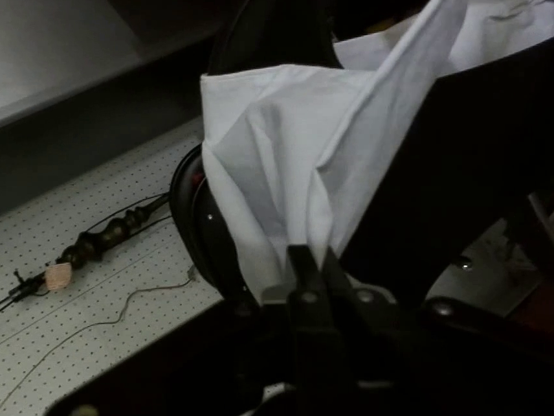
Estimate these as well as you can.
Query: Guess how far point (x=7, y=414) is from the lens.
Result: ~1086 millimeters
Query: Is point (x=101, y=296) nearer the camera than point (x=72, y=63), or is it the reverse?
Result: point (x=72, y=63)
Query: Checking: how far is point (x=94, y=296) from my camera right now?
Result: ~1220 millimeters
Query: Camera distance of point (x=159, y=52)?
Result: ~815 millimeters
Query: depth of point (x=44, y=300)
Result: ~1172 millimeters
